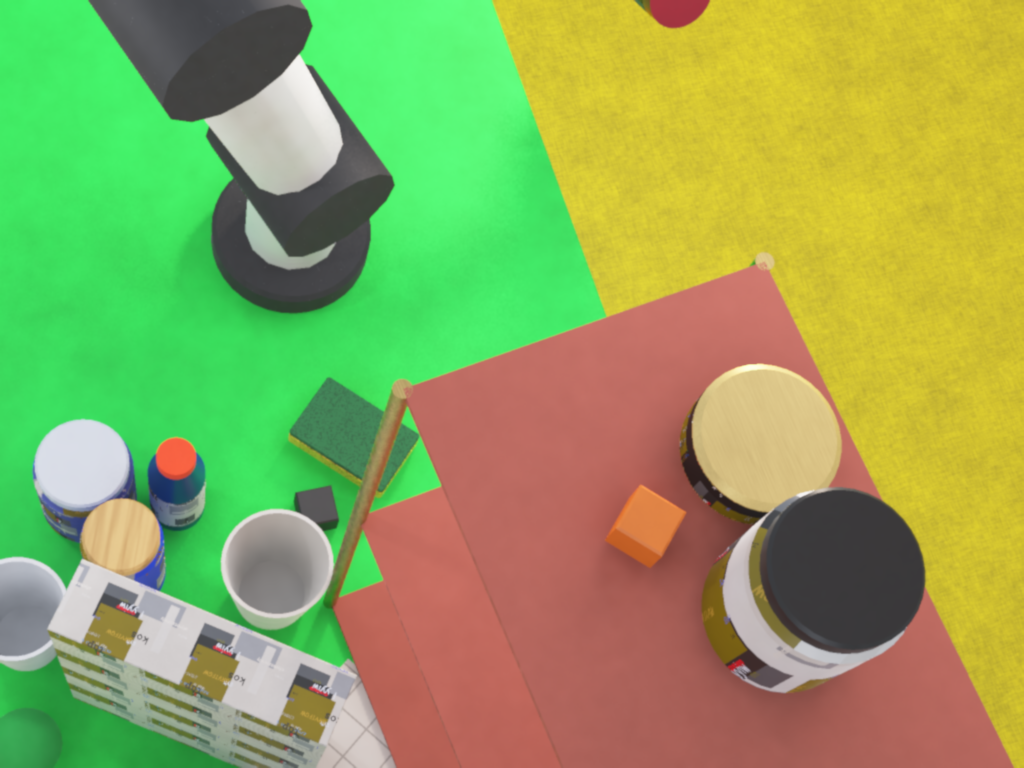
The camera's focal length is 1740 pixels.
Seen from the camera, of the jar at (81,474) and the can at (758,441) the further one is the jar.
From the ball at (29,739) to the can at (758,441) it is two feet.
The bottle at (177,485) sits four feet from the camera.
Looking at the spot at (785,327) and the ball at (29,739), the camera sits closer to the spot at (785,327).
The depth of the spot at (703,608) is three feet.
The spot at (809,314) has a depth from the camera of eight feet.
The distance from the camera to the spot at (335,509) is five feet.
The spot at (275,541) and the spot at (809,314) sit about four feet from each other.
